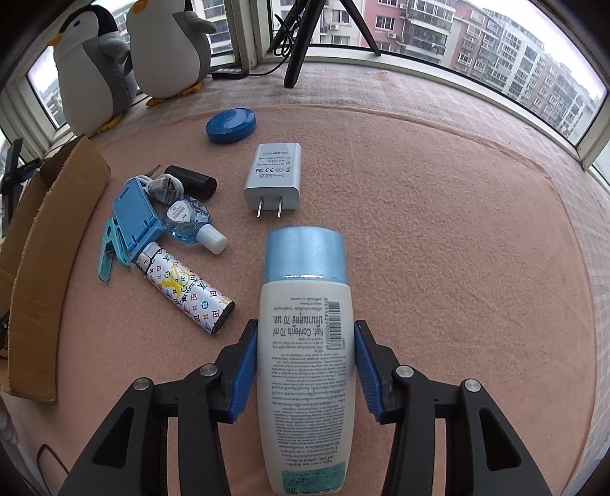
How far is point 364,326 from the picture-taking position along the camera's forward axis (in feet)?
0.349

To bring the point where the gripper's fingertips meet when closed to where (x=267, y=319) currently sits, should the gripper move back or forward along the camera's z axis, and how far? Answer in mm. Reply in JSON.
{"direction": "back", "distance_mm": 27}

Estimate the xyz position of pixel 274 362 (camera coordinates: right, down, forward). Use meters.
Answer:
(-0.014, 0.044, 0.094)

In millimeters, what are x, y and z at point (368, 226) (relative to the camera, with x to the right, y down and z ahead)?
(41, -22, 152)

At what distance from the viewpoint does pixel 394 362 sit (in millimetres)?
81

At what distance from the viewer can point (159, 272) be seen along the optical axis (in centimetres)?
12.7

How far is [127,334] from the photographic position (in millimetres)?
128

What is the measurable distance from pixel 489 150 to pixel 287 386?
0.328 metres

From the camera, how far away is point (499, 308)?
12.8cm

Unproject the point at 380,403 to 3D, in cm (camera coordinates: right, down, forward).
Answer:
(2.4, 4.7, 6.5)

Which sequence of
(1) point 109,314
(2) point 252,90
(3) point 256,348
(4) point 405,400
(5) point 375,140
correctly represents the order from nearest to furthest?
(4) point 405,400 → (3) point 256,348 → (1) point 109,314 → (5) point 375,140 → (2) point 252,90

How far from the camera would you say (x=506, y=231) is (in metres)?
0.156

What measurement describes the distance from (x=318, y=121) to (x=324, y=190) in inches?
3.65

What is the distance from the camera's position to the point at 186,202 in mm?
148

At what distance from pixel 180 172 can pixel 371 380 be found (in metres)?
0.193

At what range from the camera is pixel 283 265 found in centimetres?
10.9

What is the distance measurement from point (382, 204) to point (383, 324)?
0.277 ft

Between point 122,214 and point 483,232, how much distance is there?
0.300 m

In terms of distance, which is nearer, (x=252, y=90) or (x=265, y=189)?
(x=265, y=189)

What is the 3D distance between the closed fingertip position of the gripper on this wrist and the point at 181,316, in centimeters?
8.2

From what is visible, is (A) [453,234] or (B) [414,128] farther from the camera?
(B) [414,128]

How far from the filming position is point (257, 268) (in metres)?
0.148

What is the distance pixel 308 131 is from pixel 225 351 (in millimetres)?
194

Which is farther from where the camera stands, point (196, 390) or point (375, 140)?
point (375, 140)

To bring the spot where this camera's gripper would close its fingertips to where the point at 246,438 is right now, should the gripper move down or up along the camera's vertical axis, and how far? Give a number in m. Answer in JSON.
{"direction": "down", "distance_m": 0.066}

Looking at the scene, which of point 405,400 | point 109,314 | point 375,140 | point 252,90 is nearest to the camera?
point 405,400

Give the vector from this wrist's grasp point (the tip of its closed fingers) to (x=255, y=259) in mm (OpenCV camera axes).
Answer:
(-34, -37, 21)
